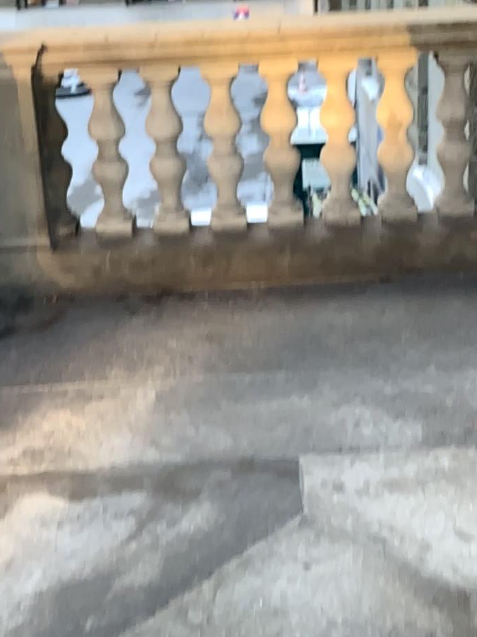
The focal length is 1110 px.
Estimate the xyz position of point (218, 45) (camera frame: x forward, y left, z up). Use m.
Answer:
(4.10, 0.08, 1.02)

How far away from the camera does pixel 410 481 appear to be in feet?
9.67

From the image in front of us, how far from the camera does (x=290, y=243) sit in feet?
14.1

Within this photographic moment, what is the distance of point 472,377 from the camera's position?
11.5 ft

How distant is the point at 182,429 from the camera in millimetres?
3303

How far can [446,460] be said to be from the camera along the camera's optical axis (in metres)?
3.03

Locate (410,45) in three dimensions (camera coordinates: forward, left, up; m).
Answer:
(4.03, -0.64, 1.01)

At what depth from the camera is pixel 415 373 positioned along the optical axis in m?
3.56

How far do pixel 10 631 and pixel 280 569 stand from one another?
62 cm

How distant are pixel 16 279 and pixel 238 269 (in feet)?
2.85

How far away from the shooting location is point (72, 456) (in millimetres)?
3186

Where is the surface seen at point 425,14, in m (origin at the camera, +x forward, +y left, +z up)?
(4.01, -0.69, 1.13)

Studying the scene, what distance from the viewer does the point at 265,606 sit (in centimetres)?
253

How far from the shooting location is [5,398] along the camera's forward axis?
355cm
